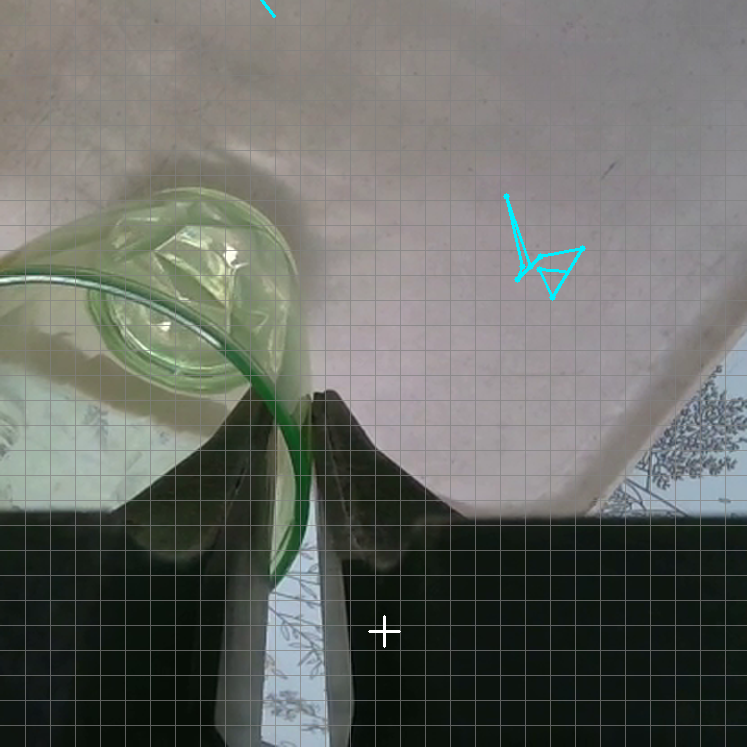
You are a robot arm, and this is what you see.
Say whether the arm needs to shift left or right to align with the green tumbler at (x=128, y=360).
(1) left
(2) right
1
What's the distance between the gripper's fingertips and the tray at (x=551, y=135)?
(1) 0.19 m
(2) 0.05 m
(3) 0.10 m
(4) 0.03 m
3
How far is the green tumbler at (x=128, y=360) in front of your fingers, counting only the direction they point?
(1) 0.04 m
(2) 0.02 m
1
